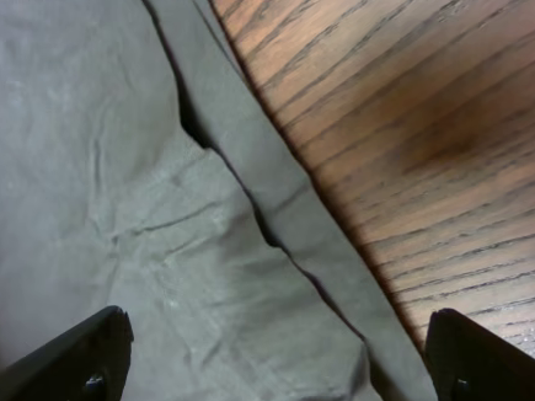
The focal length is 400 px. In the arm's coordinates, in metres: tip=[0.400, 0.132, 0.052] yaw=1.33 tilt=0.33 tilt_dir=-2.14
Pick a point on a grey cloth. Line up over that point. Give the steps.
Grey cloth: pixel (75, 208)
Going straight down, the gripper lands at: (329, 227)
Offset right in the picture ≈ -0.122 m
Offset up in the picture ≈ -0.009 m (as if seen from straight overhead; perspective puts the point's pixel above the landing spot)
Picture right, in the arm's axes = (cos(yaw), sin(yaw)) = (cos(1.33), sin(1.33)) = (0.238, 0.971)
Picture up, in the arm's axes = (-sin(yaw), cos(yaw)) = (-0.971, 0.238)
Move = offset right × picture right + offset up × picture up = -0.122 × (0.238, 0.971) + (-0.009) × (-0.971, 0.238) = (-0.020, -0.121) m
Target = tip + move = (0.400, 0.132) + (-0.020, -0.121) = (0.380, 0.011) m
Distance to move = √((-0.020)² + (-0.121)²) = 0.123 m
Lined up before the move (within 0.02 m)? 0.123 ≥ 0.02, so no
